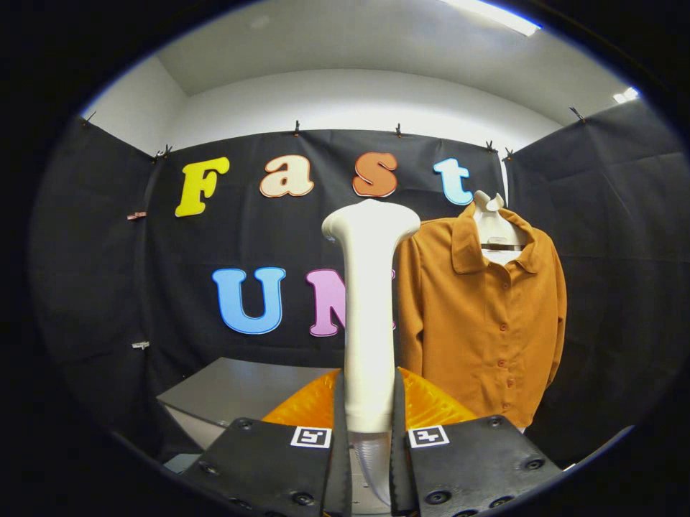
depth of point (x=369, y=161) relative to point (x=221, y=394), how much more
Approx. 25.1 inches.

